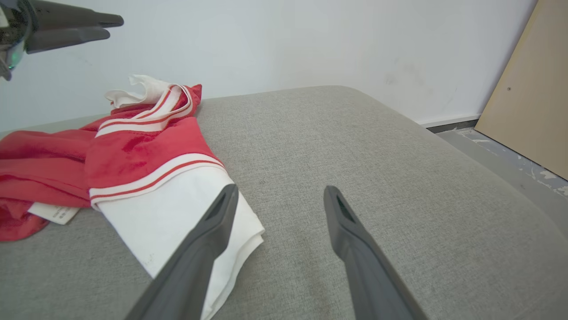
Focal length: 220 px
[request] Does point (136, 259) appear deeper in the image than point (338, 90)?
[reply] no
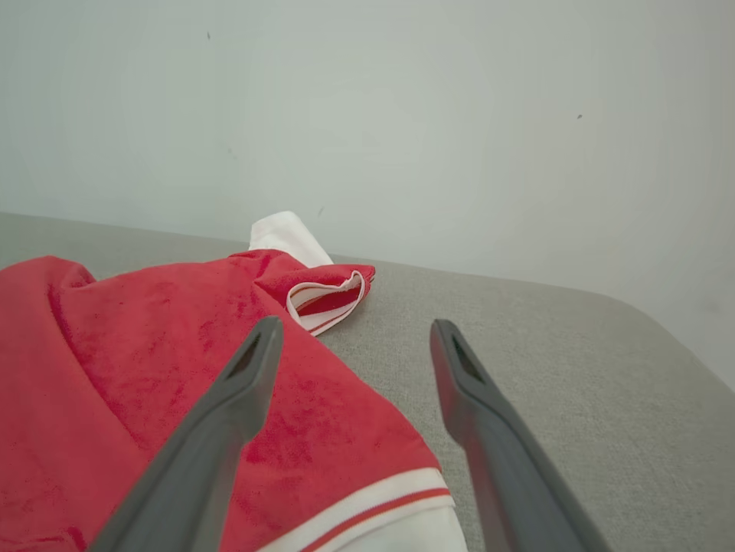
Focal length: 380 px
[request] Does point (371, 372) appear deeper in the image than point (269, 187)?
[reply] no
